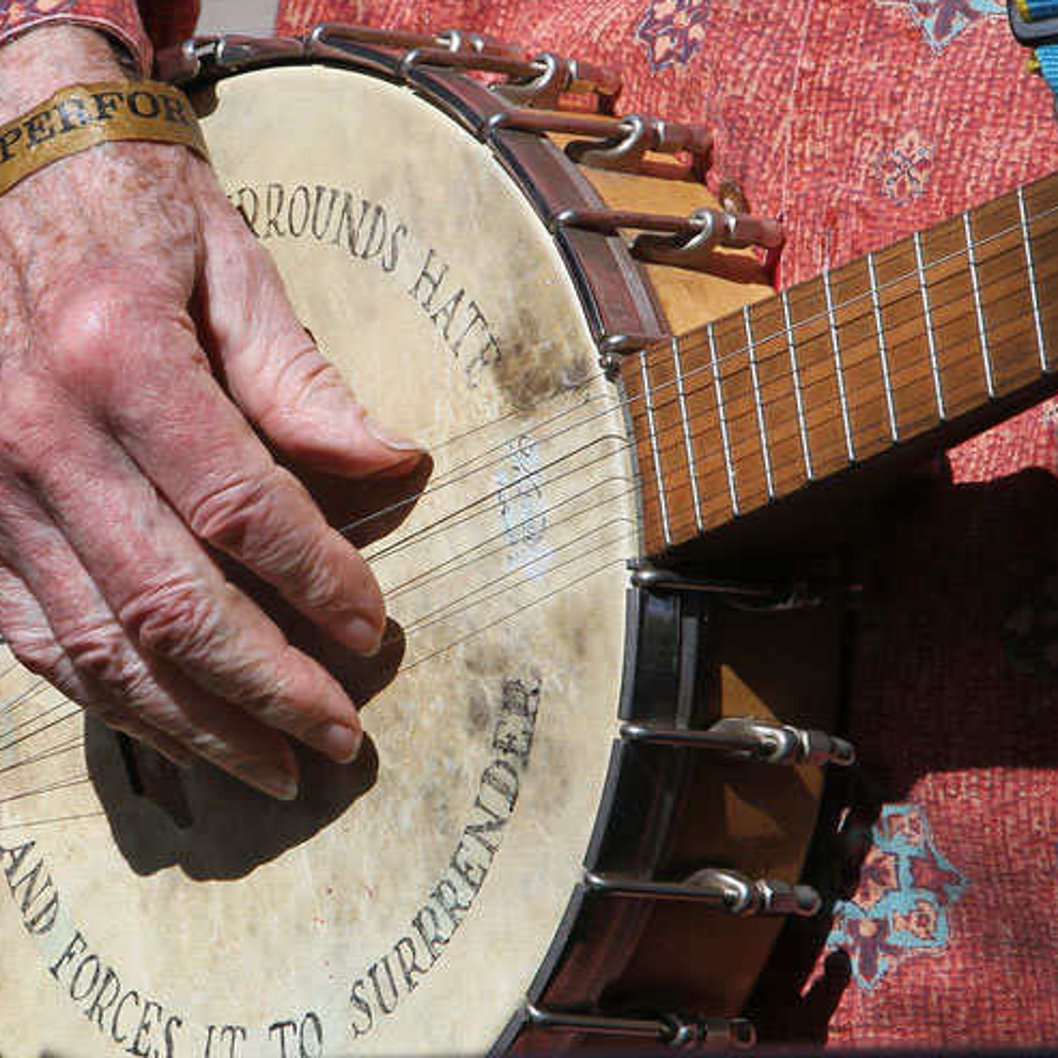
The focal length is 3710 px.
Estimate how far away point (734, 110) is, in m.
1.068
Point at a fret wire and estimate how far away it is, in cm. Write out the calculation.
Position in the image: (760, 401)
Opposite edges: (745, 306), (775, 497)
Size in the image = sqrt((775 - 745)^2 + (497 - 306)^2) = 193 px
Real size: about 5.3 cm
Depth = focal length * real size / size in the image = 3710 * 5.3 / 193 = 101.9 cm
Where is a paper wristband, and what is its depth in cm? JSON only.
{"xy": [46, 147], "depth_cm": 109.0}
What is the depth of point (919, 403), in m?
0.968
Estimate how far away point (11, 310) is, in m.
1.087
